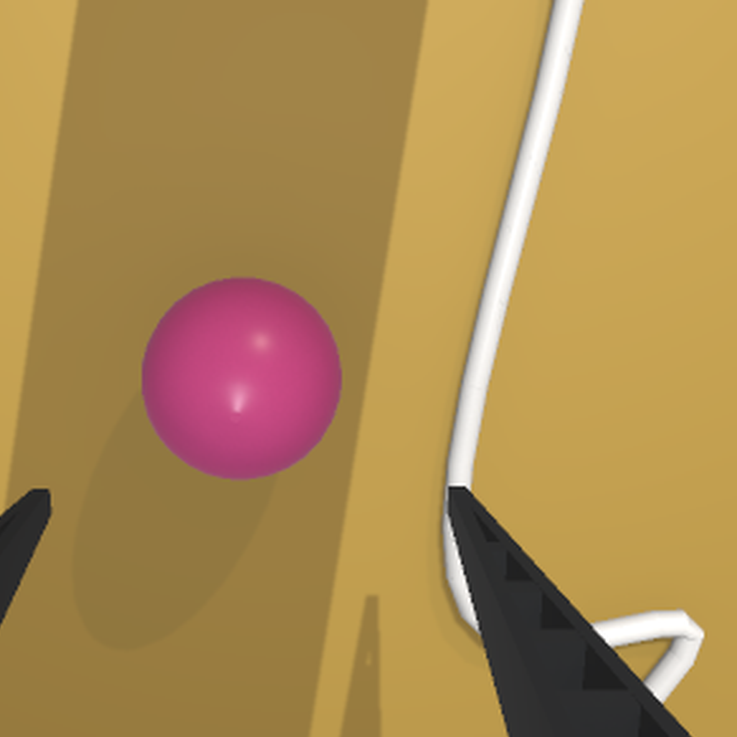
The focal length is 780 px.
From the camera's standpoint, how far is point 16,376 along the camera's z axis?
18.6 centimetres

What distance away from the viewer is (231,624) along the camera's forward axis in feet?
0.703

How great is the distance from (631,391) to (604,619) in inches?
2.48

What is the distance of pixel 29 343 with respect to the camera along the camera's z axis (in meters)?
0.183

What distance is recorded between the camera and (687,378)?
203 mm

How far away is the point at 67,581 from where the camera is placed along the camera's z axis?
206 mm

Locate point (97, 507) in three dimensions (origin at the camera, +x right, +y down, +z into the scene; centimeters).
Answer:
(-6.9, 3.5, 20.0)

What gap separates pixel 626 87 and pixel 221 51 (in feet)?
0.302

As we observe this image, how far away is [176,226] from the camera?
0.177 metres

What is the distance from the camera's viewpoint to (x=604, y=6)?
0.170 meters

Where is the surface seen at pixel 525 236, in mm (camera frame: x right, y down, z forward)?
(36, -31, 182)

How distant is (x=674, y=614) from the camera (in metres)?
0.220
